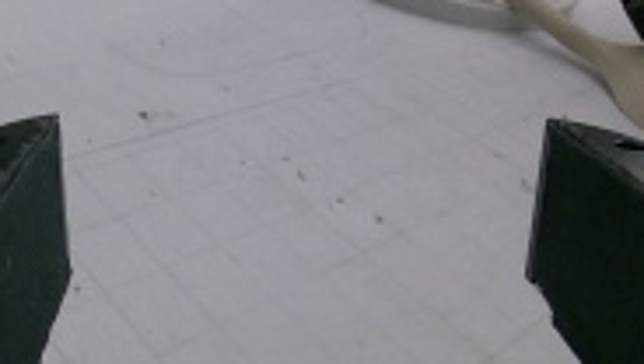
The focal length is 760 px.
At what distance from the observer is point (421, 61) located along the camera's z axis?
0.363 meters

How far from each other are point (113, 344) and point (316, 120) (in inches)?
5.39

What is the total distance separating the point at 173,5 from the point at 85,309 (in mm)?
192

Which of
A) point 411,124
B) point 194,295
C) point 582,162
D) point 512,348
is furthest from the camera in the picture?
point 411,124

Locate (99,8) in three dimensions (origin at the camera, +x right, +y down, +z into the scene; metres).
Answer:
(-0.097, -0.075, 0.317)

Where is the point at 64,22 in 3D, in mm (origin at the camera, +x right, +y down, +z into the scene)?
(-105, -65, 297)

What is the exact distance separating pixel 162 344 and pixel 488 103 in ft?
0.687

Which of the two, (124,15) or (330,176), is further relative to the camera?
(124,15)

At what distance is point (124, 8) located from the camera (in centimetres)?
32.3

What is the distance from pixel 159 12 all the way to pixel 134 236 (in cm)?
15.0

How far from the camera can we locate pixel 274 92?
0.980 ft

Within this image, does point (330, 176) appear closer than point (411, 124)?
Yes

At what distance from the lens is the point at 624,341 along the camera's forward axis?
9.1cm

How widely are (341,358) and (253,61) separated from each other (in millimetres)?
155

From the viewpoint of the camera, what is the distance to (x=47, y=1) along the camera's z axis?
307mm

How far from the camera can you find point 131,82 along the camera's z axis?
0.275 metres

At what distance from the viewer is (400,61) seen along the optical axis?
0.357m

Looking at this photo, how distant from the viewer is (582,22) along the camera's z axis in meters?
0.476

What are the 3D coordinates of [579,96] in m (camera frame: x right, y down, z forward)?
(0.122, -0.042, 0.380)

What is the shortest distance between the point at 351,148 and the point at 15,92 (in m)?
0.121

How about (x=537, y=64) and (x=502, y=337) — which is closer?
(x=502, y=337)

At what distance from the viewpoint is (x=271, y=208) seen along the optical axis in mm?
239

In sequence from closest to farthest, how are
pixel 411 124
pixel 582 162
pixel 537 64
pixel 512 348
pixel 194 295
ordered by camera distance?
pixel 582 162 < pixel 194 295 < pixel 512 348 < pixel 411 124 < pixel 537 64
